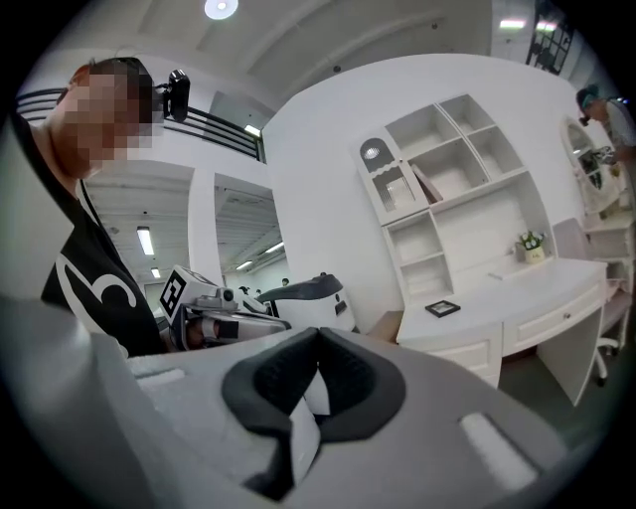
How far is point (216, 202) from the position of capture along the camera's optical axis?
1855mm

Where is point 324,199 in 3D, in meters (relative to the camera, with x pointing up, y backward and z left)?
(0.543, -1.421, -0.060)

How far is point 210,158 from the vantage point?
4.186 ft

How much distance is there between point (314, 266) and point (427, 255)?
101.7 cm

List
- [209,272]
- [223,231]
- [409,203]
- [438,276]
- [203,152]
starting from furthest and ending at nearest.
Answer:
[223,231] → [203,152] → [209,272] → [438,276] → [409,203]

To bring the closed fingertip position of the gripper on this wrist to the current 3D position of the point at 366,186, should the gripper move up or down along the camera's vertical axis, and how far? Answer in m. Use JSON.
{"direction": "up", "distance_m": 0.499}

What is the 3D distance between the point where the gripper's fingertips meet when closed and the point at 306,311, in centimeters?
75.2

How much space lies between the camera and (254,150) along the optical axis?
2.074 metres

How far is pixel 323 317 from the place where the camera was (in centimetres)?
79.0

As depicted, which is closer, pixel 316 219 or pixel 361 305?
pixel 361 305

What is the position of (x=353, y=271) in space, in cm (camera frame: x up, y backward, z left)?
(-15.0, -127.1, -30.2)

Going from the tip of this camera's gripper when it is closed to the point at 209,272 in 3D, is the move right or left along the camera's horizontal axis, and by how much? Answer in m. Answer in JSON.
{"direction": "left", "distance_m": 0.855}

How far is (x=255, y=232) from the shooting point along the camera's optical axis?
3544 millimetres

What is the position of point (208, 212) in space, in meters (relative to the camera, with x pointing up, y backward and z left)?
(0.383, -1.151, 0.993)

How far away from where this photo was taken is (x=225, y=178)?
143.8 cm

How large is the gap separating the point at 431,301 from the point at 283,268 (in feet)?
14.542

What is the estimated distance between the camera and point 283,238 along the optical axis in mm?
1772

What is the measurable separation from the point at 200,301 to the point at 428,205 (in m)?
0.990

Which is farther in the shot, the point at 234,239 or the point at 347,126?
the point at 234,239

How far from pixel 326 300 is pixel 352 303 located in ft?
1.698

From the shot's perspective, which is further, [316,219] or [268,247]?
[268,247]

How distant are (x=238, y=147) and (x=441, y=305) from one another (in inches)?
114.92

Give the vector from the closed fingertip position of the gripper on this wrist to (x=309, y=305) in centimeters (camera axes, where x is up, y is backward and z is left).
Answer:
(-23.1, -70.1, 4.2)

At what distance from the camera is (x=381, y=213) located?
0.861 metres

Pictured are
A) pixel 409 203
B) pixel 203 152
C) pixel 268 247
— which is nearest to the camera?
pixel 409 203

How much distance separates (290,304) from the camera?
2.760 feet

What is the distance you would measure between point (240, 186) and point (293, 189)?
2.229 ft
